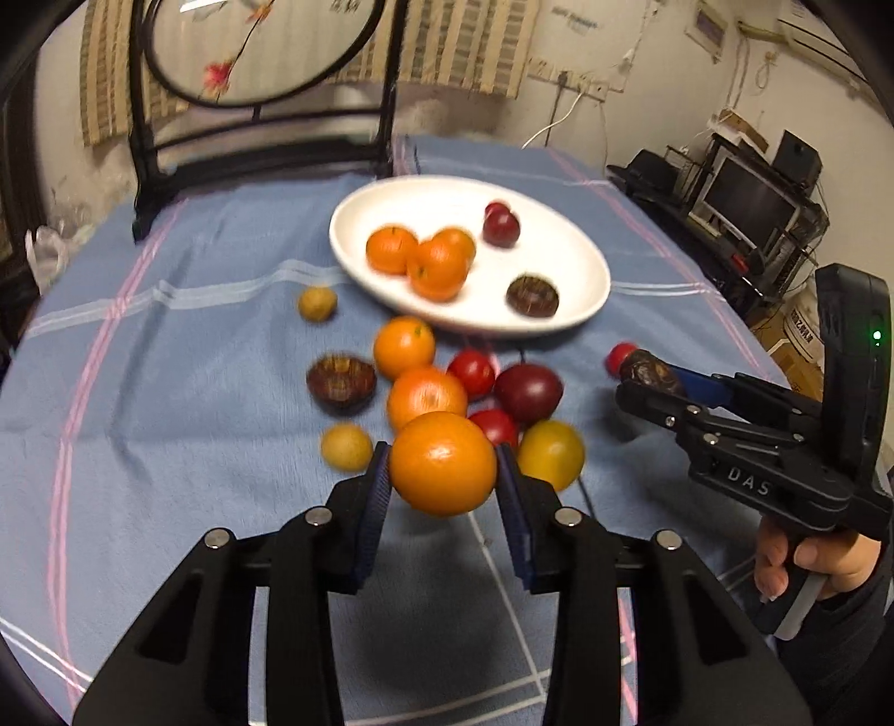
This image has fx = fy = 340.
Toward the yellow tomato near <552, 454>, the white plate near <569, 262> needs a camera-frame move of 7 centimetres left, 15 centimetres down and 16 centimetres back.
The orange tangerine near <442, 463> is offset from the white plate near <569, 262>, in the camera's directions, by 13 centimetres left, 14 centimetres down and 22 centimetres back.
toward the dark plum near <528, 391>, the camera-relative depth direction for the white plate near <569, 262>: closer
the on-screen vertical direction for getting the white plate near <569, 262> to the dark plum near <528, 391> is down
